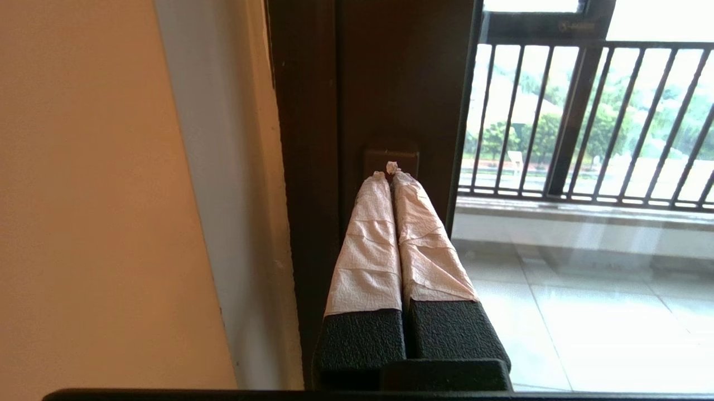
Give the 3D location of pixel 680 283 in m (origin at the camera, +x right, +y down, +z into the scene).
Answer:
(1.615, 0.407, 1.831)

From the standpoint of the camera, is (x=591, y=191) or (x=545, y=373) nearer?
(x=545, y=373)

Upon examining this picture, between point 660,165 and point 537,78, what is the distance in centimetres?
75.0

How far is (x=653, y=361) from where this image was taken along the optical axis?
142.9 centimetres

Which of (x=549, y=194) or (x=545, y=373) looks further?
(x=549, y=194)

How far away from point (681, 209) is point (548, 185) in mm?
643

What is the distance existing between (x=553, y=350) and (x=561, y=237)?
2.039ft

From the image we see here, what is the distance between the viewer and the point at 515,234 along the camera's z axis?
189.0 cm

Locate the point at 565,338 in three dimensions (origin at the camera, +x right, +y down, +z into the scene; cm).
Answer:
(86.1, 57.2, 152.4)

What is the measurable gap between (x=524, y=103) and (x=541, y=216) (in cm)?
57.9

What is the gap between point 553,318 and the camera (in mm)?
1628

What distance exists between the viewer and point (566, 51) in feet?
5.326

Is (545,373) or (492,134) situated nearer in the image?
(545,373)

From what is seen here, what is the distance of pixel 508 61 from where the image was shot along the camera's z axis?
168.2cm

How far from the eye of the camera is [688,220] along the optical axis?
5.896ft

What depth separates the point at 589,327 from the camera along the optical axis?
5.200ft

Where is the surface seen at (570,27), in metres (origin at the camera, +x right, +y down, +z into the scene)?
(0.912, -0.773, 1.583)

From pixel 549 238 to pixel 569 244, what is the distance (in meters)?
0.109

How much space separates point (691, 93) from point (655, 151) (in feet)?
0.898

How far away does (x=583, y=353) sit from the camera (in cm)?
145.5

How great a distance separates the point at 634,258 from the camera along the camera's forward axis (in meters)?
1.832
